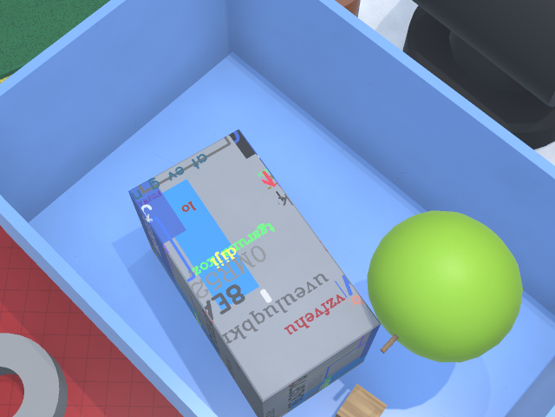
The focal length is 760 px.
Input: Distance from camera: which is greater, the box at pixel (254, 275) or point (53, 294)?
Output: Point (53, 294)
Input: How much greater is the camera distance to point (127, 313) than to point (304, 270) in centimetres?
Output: 7.6 cm
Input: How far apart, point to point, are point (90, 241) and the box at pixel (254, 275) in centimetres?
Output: 14.3 cm
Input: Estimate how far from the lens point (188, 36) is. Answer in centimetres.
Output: 47.8 cm
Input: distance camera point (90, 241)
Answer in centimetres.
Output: 47.5 cm
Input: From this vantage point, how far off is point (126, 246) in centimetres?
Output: 47.4 cm
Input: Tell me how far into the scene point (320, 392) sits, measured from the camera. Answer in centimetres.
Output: 43.8 cm
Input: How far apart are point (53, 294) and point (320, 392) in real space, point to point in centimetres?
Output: 17.1 cm
